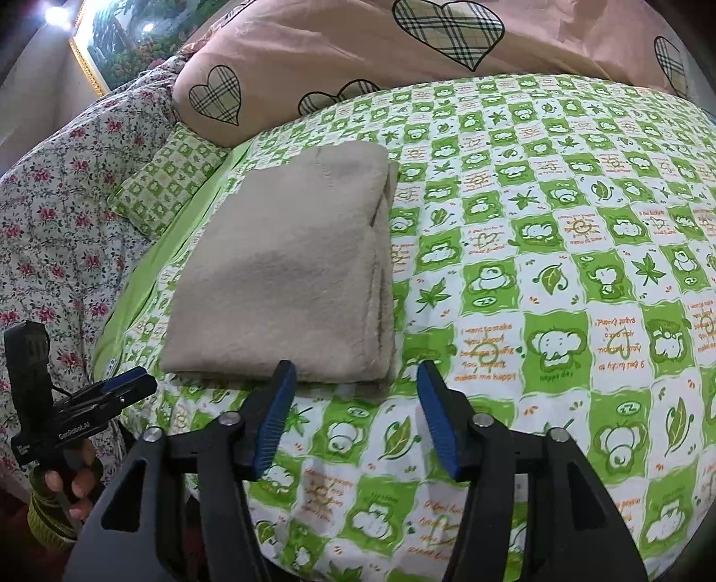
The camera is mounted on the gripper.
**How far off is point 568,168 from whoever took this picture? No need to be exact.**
The camera is 0.18 metres from point 568,168.

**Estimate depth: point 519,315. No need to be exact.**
0.13 metres.

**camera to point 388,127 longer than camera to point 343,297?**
yes

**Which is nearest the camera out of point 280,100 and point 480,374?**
Pretty sure it's point 480,374.

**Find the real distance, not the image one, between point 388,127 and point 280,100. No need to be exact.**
I'd say 0.34 metres.

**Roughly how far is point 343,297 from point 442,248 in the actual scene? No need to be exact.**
Roughly 0.09 metres in a straight line.

